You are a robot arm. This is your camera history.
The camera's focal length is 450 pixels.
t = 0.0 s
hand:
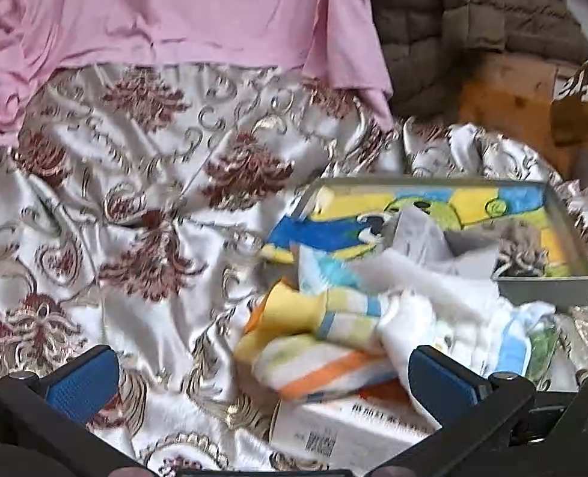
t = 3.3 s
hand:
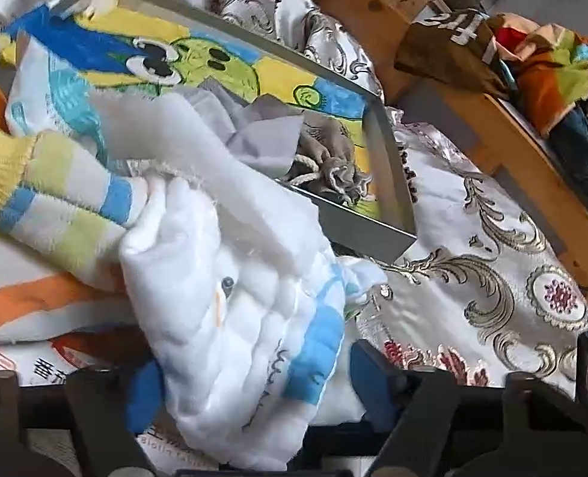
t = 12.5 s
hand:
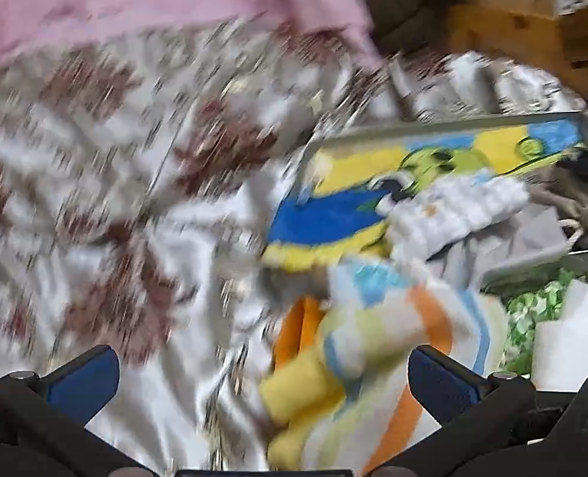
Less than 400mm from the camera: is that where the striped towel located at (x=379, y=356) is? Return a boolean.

true

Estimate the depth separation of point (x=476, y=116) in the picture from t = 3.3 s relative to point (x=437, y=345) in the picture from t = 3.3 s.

210mm

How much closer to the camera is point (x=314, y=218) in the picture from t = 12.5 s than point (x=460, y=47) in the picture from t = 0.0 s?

336mm

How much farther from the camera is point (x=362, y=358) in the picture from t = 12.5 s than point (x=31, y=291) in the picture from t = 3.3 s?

71mm

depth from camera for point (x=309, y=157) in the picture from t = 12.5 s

536mm

